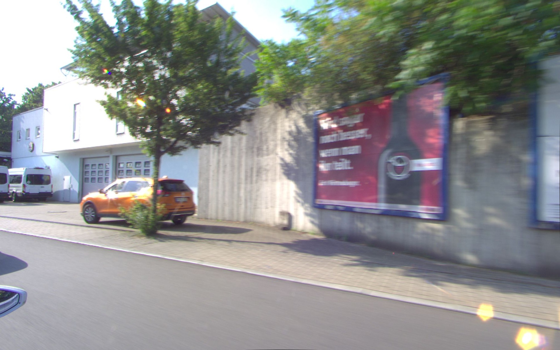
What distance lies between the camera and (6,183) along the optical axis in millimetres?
21714

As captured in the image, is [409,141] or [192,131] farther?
[192,131]

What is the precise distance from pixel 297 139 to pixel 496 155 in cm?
552

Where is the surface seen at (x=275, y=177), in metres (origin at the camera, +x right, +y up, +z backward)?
(-0.19, 0.09, -10.29)

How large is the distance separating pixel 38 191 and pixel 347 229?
26.6 m

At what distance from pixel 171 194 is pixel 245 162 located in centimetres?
324

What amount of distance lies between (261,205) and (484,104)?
773cm

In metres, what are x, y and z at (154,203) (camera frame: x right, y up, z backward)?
(-3.56, -0.62, -8.10)

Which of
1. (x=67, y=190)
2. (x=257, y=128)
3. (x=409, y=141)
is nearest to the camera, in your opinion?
(x=409, y=141)

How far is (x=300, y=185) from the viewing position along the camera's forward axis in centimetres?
912

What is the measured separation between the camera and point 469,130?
527 cm

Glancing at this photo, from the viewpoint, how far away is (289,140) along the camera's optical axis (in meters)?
9.68

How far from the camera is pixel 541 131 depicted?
4.51 metres

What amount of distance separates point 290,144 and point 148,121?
173 inches

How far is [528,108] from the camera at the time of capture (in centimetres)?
488

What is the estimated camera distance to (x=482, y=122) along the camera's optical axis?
5.13 m

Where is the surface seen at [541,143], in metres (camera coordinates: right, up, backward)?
(4.10, 0.55, -4.50)

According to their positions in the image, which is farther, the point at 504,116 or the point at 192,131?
the point at 192,131

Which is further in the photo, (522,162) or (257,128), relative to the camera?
(257,128)

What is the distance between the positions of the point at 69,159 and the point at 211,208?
62.6 ft

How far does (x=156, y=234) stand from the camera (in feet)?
26.1

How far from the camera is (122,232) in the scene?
844 cm

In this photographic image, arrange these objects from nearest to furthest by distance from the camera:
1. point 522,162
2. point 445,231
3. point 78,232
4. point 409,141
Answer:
point 522,162 < point 445,231 < point 409,141 < point 78,232
